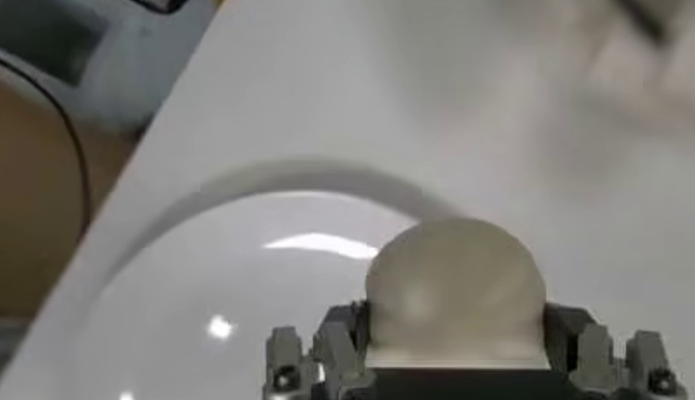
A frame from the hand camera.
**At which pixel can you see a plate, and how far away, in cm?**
(182, 310), 41.0 centimeters

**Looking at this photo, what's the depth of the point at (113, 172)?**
115.1 centimeters, roughly.

